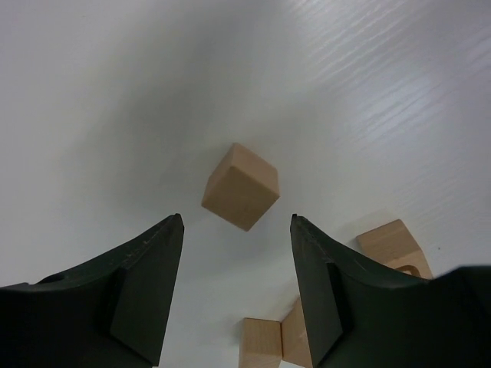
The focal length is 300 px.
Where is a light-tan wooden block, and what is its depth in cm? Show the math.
Pixel: (261, 333)
Opposite edges: (240, 342), (281, 345)
Size in the image = sqrt((281 - 240)^2 + (345 - 342)^2) = 41 px
True size: about 3.1 cm
Depth = focal length * true size / size in the image = 300 * 3.1 / 41 = 22.7 cm
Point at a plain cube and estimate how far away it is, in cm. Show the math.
Pixel: (242, 187)
Opposite edges: (222, 218), (263, 159)
Size in the image = sqrt((263 - 222)^2 + (218 - 159)^2) = 72 px
True size: about 3.9 cm
Depth = focal length * true size / size in the image = 300 * 3.9 / 72 = 16.2 cm
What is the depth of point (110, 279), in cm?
7.3
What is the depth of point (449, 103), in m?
0.154
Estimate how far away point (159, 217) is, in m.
0.196
